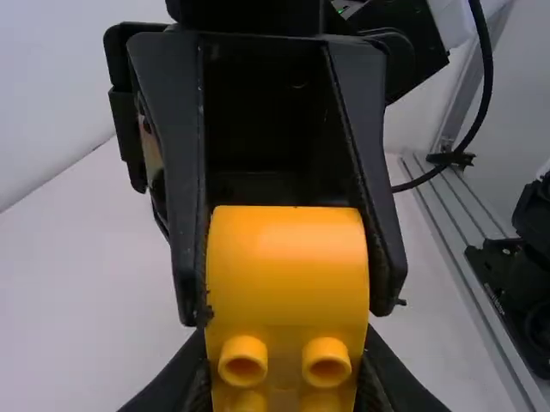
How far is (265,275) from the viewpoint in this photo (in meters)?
0.064

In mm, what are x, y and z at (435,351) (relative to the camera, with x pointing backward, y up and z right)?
(-387, -166, 178)

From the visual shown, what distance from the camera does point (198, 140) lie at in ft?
0.242

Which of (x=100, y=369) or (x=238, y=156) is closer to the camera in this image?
(x=238, y=156)

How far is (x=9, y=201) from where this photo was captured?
0.515 metres

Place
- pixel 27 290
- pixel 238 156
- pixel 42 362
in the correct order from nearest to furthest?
pixel 238 156 → pixel 42 362 → pixel 27 290

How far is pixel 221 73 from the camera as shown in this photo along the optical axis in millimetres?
110

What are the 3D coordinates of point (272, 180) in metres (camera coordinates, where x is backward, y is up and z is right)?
(-0.133, 0.011, -0.004)

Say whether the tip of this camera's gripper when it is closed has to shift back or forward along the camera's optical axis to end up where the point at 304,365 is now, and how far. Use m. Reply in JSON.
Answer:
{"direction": "back", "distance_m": 0.031}

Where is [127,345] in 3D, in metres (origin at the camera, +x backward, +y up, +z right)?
(-0.339, -0.139, -0.158)

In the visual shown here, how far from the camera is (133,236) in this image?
1.582 ft

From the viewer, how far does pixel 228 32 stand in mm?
120

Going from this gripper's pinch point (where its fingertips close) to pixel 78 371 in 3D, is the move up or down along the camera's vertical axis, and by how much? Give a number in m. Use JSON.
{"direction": "down", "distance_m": 0.117}

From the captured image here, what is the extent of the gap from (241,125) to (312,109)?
2.7 centimetres

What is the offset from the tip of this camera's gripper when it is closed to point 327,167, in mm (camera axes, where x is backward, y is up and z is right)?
(-3, 47, 13)

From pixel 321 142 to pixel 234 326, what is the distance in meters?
0.063

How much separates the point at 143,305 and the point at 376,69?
373mm

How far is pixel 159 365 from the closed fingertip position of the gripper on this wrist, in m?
0.288

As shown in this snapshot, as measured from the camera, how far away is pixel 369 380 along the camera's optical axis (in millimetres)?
63

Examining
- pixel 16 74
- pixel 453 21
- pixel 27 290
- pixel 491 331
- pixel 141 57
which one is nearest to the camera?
pixel 141 57

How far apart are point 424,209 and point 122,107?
641 millimetres

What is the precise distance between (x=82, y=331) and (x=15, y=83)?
39.6 centimetres

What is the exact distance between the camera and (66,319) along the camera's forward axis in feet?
1.162

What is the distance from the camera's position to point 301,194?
0.129 metres

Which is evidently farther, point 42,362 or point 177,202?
point 42,362

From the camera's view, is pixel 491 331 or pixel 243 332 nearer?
pixel 243 332
